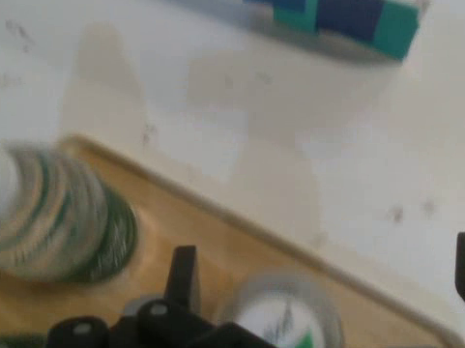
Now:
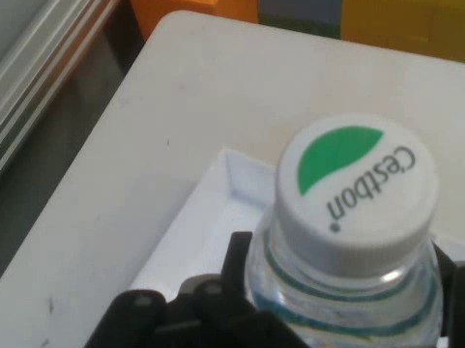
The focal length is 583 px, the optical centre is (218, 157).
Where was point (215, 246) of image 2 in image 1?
out of view
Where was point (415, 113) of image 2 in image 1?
out of view
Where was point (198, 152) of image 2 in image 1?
out of view
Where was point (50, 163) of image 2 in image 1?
out of view
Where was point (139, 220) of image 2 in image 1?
out of view
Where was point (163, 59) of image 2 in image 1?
out of view
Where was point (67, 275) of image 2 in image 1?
out of view
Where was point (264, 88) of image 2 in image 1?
out of view
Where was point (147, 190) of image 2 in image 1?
out of view
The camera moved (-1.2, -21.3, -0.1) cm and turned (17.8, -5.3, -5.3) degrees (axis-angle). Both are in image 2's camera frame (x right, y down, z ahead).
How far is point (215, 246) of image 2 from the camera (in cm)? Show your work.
Same point in image 1: out of view, so can't triangulate
Depth ≈ 55.6 cm
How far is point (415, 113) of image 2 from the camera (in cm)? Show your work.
Same point in image 1: out of view, so can't triangulate
Depth ≈ 60.5 cm
